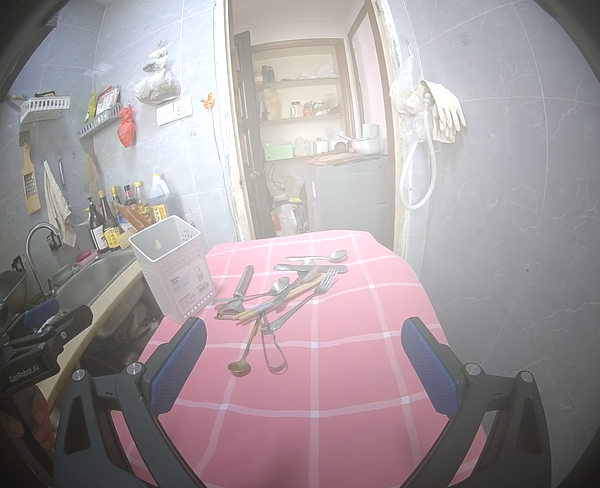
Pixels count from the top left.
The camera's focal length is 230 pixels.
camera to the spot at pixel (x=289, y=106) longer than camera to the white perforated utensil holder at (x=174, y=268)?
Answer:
yes
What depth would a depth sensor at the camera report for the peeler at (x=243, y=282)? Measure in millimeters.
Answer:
approx. 455 mm
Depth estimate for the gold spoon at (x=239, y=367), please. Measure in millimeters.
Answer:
approx. 260 mm
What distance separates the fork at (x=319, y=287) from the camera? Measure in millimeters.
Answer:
approx. 425 mm
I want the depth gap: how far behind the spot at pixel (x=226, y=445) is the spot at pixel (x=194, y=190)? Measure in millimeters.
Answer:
approx. 716 mm
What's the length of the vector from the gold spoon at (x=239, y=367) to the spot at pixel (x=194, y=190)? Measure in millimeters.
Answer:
approx. 832 mm
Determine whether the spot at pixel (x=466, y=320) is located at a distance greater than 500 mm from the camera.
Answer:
yes
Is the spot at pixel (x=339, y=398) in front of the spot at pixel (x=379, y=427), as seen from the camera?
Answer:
no
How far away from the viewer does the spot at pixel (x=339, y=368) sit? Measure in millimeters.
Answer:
approx. 260 mm
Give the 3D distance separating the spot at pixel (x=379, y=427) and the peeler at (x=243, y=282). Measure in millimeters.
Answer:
approx. 362 mm
